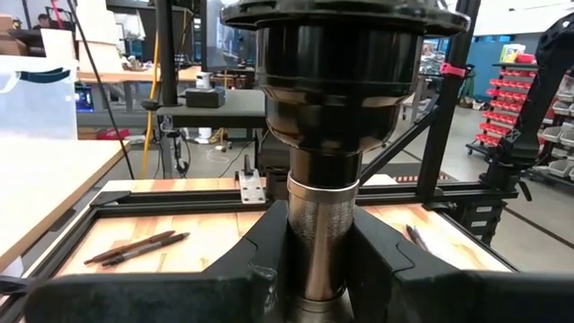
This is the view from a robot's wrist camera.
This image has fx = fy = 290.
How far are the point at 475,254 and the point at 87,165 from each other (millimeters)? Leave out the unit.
762
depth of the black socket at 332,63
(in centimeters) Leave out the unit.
6.0
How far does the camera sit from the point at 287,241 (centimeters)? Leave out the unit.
7.9
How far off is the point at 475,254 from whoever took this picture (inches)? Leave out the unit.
19.7
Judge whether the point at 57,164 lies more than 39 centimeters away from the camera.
yes
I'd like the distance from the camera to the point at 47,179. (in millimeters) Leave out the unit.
523
